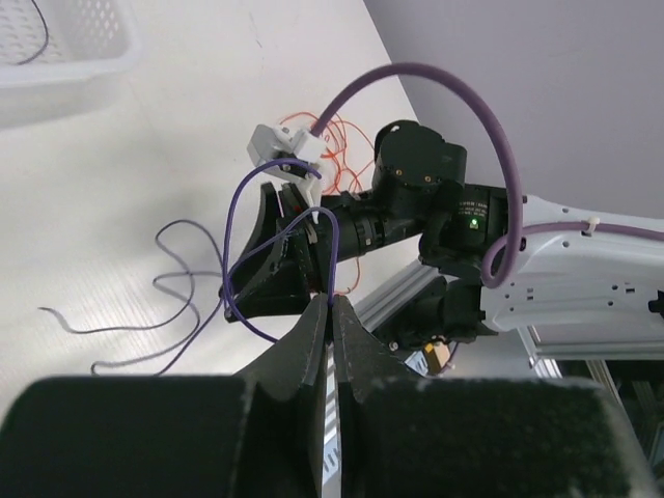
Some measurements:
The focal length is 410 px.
- Estimate the distance that separates the spot at pixel 496,374 and the spot at pixel 554,205.
A) 33 inches
B) 21 inches
- B)
- For the log: distance between the spot at pixel 166,121 and the spot at pixel 181,365?
A) 94 inches
B) 47 inches
C) 23 inches
D) 12 inches
- D)
- Is the spot at pixel 166,121 nearer the camera than the spot at pixel 554,205, or is it the reverse?
A) the spot at pixel 554,205
B) the spot at pixel 166,121
- A)
- the depth at the spot at pixel 574,242?
A) 45 inches
B) 8 inches
C) 14 inches
D) 25 inches
- C)
